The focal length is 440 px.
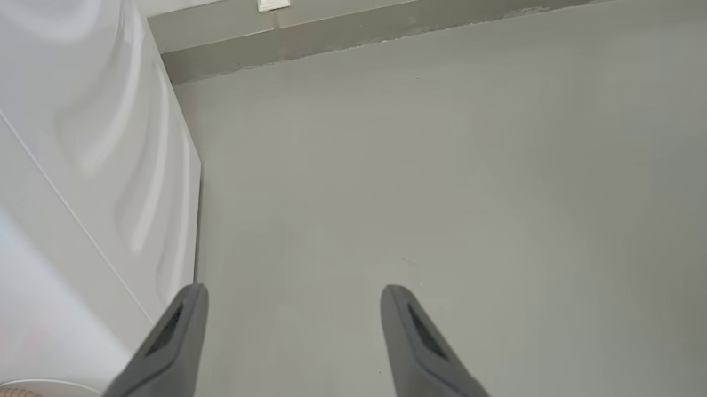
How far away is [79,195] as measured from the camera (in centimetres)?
31.0

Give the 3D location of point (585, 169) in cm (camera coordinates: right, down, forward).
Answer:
(33.0, -3.9, 69.9)

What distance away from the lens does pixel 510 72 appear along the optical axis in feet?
3.04

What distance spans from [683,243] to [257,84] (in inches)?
31.45

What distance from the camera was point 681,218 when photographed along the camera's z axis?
0.61 meters

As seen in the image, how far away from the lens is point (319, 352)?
0.49 meters

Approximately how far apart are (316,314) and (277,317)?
0.165ft

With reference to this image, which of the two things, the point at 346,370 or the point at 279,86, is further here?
the point at 279,86

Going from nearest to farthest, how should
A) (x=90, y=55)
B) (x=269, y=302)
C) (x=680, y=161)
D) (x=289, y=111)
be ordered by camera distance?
(x=90, y=55) → (x=269, y=302) → (x=680, y=161) → (x=289, y=111)

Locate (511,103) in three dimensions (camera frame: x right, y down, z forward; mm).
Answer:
(270, -162, 846)

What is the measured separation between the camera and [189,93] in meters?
1.00

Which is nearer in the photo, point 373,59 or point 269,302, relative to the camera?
point 269,302

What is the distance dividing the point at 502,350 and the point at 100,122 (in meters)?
0.47

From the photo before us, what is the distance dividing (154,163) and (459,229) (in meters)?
0.41

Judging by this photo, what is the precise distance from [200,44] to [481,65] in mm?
600

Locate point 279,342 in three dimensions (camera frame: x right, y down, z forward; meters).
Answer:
(-0.088, 0.173, 0.503)

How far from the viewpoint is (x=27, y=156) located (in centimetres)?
25.4

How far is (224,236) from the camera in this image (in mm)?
643

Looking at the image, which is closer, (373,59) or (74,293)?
(74,293)

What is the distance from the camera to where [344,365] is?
479 millimetres

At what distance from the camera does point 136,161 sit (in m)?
0.45

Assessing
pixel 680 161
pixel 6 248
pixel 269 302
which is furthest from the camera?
pixel 680 161

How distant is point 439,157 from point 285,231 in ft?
0.92
